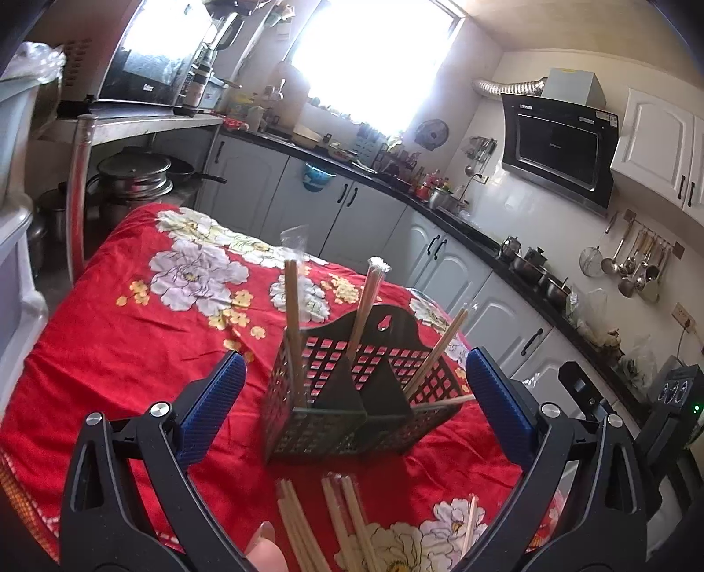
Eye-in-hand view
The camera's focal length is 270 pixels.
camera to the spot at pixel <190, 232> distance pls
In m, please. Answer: It's roughly 0.438 m from the lens.
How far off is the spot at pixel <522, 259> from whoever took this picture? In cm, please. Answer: It's roughly 106.3 cm from the lens.
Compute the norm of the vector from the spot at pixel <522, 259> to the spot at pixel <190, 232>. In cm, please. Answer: Straight line: 125.1 cm.
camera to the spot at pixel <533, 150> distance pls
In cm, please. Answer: I'd estimate 131.1 cm.
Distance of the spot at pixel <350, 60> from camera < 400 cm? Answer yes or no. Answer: yes
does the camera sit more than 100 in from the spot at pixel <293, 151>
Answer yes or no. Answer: no
